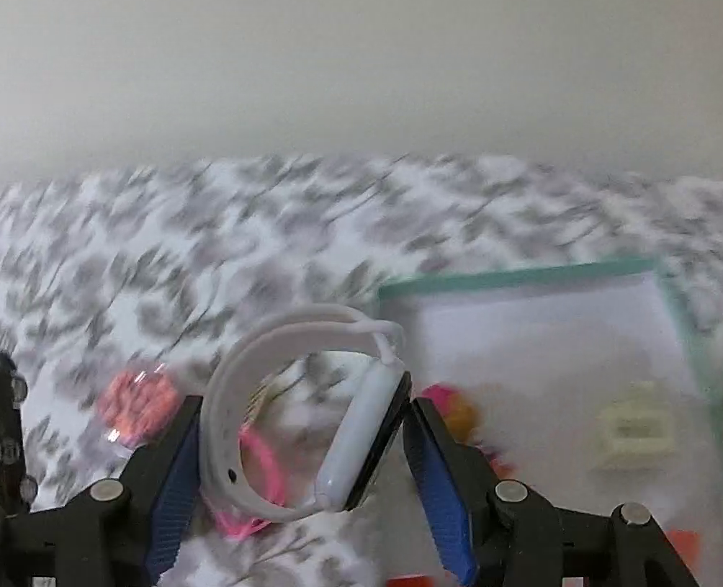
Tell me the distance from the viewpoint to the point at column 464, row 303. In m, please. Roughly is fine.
0.32

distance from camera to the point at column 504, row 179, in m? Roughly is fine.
0.41

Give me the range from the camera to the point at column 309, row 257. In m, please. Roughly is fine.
0.37

